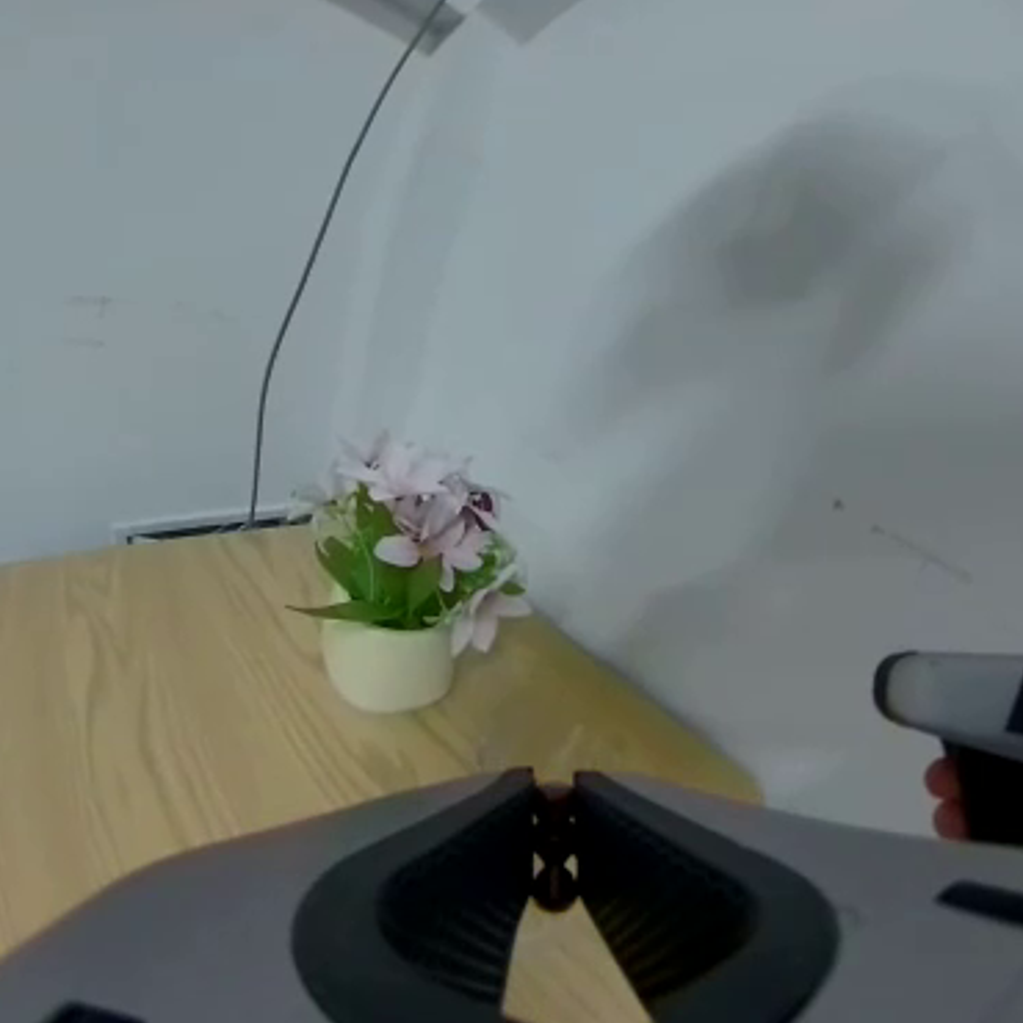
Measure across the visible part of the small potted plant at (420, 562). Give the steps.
Physical size: about 15.0 cm
Edge pixels: (309, 616), (496, 526)
Size in the image = sqrt((496 - 309)^2 + (616 - 526)^2) = 208 px
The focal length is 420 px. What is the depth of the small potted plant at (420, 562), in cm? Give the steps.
Distance from the camera = focal length * physical size / size in the image = 420 * 15.0 / 208 = 30.3 cm
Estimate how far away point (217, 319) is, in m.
0.417
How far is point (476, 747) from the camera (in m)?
0.322
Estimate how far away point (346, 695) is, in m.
0.317
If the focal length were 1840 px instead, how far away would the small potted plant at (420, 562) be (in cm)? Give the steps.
Distance from the camera = focal length * physical size / size in the image = 1840 * 15.0 / 208 = 132.7 cm
